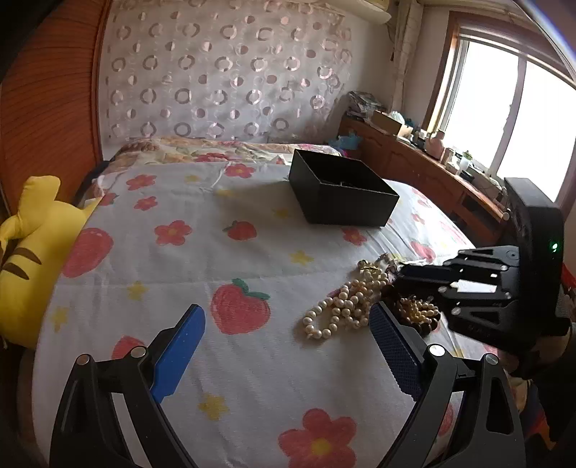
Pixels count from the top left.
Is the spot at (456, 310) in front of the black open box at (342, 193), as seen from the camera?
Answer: Yep.
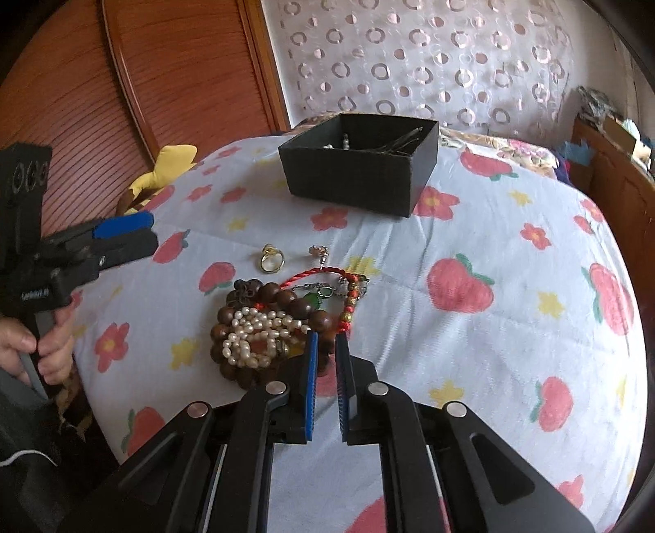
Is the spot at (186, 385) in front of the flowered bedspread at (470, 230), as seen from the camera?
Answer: Yep.
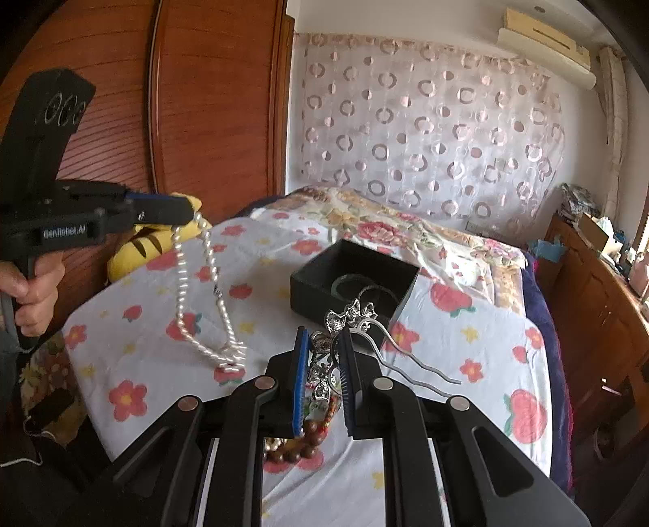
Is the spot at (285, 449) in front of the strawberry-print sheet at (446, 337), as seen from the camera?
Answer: Yep.
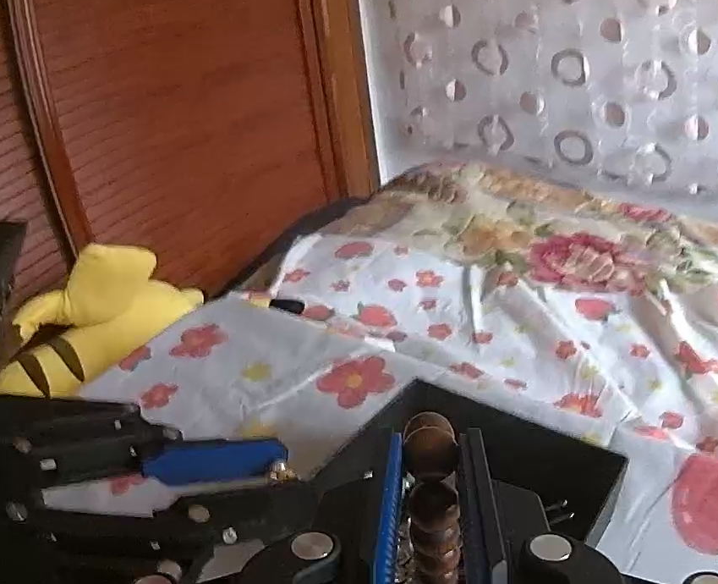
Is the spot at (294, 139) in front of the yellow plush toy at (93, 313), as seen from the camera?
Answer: Nope.
